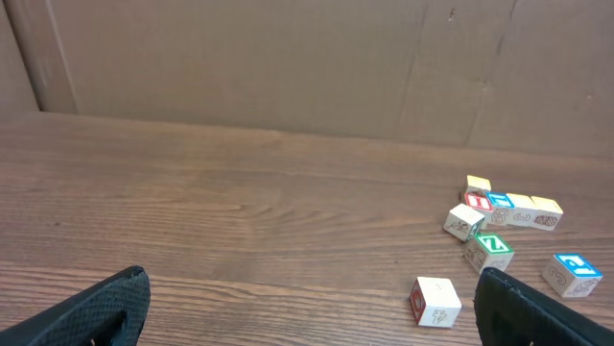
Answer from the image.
<question>Homework: given the wrist camera view, must the robot's hand move up or down to point directly at the white block @ (434, 298)?</question>
<answer>down</answer>
<question>How far do the fingertips need to slide left or right to match up with the white block @ (434, 298) (cm)? Round it. Just the number. Count right as positive.</question>
<answer>11</answer>
<question>Along the viewing direction, how far away is the white block @ (434, 298) (cm)? Round it. Just the number.</question>
<answer>26</answer>
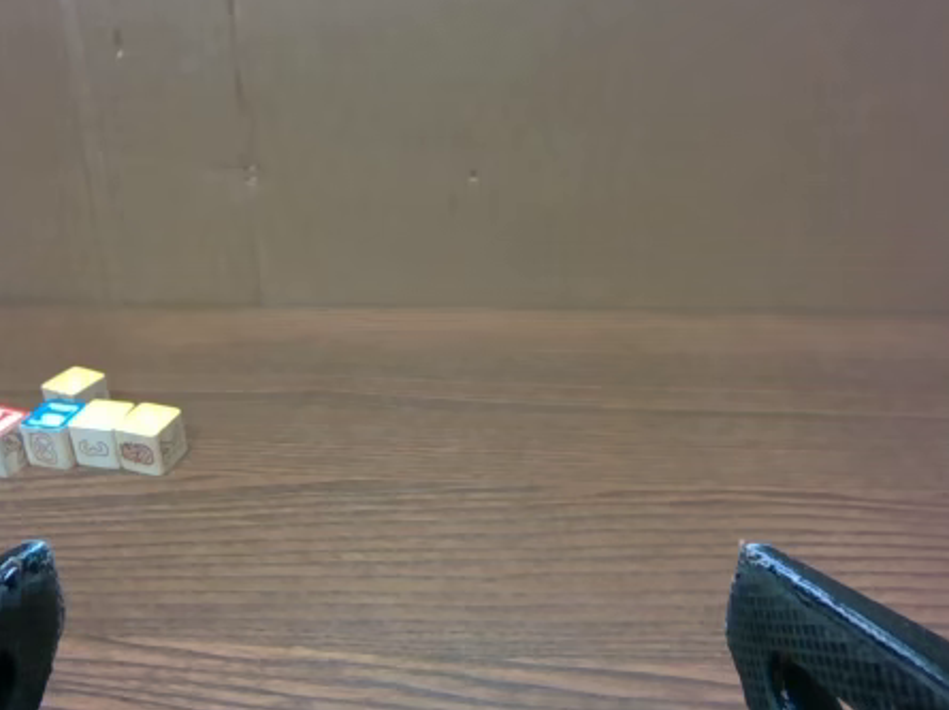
<question>How far do the fingertips need to slide left or right to match up with the pale yellow wooden cube @ (152, 440) (cm)? Round it. Just the number. Count right as positive.</question>
<answer>-14</answer>
<question>Along the viewing direction, how far away is the pale yellow wooden cube @ (152, 440) (cm)? Round it. Just the number.</question>
<answer>41</answer>
